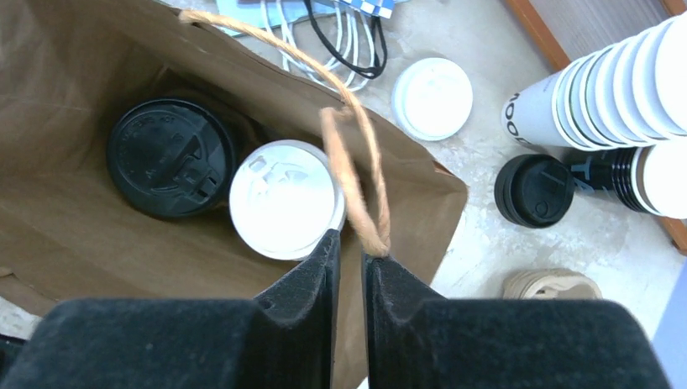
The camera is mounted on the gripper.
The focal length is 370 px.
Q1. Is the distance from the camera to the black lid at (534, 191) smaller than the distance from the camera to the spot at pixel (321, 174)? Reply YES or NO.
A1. NO

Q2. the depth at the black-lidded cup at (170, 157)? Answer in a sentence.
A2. Its depth is about 269 millimetres.

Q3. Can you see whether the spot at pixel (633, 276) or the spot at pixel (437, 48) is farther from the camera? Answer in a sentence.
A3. The spot at pixel (633, 276) is further away.

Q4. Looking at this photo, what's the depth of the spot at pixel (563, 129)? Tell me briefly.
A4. Roughly 332 millimetres.

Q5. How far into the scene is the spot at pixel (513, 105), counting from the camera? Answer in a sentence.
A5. I'd say 404 millimetres.

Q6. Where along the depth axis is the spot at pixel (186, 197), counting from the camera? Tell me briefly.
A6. Estimated at 272 millimetres.

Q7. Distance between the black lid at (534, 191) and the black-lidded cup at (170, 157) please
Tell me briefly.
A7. About 372 millimetres, straight-line.

